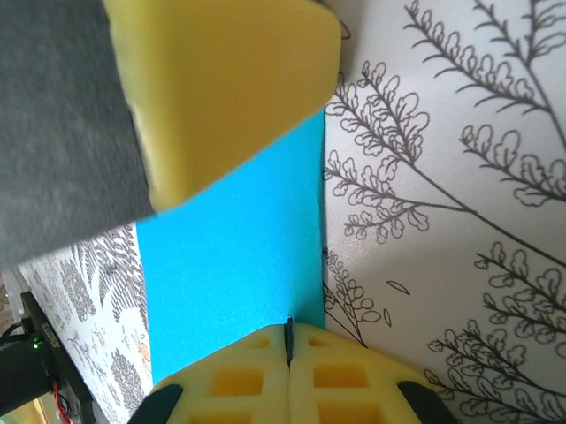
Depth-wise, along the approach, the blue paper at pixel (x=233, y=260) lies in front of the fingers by 0.019 m.
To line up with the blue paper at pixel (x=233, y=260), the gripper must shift left.
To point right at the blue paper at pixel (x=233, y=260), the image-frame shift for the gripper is up.
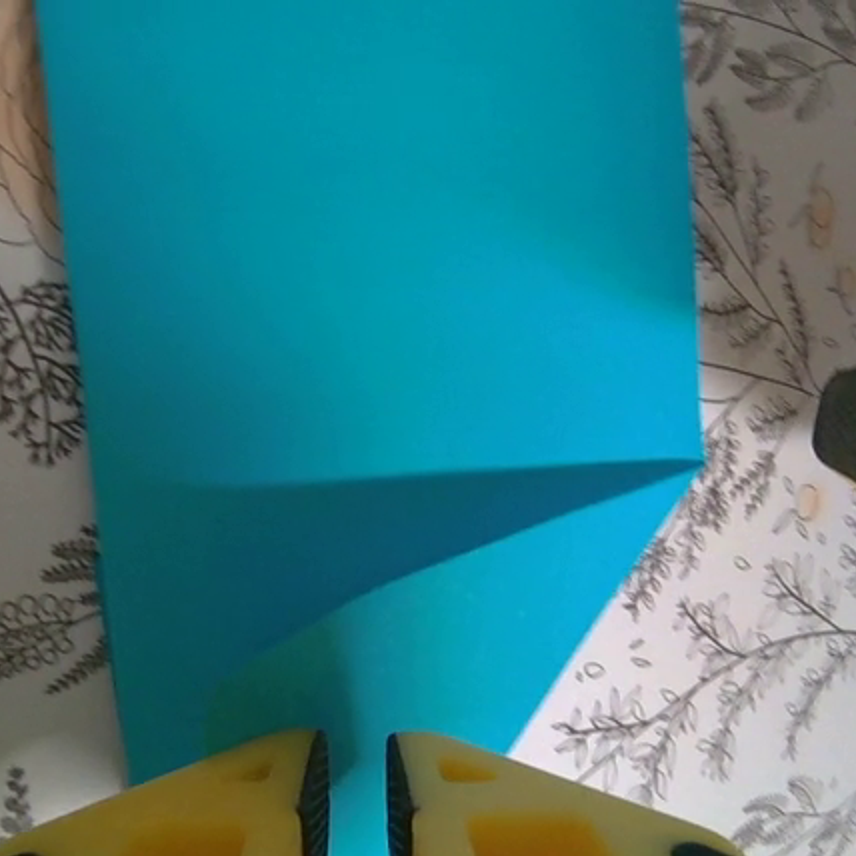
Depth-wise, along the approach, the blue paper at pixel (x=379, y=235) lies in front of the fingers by 0.055 m.
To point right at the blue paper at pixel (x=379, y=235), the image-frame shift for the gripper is up.
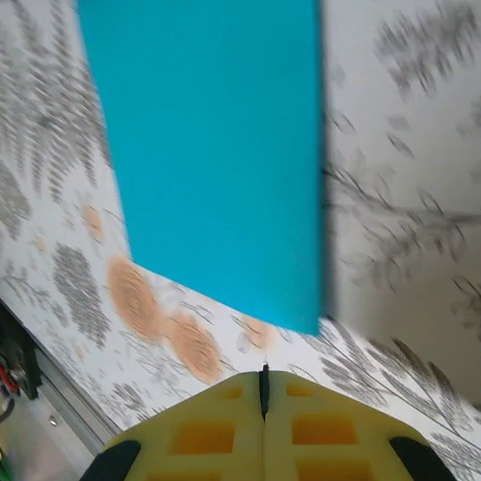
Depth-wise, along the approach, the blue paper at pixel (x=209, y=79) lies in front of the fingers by 0.048 m.
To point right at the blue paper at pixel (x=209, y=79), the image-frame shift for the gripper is up.
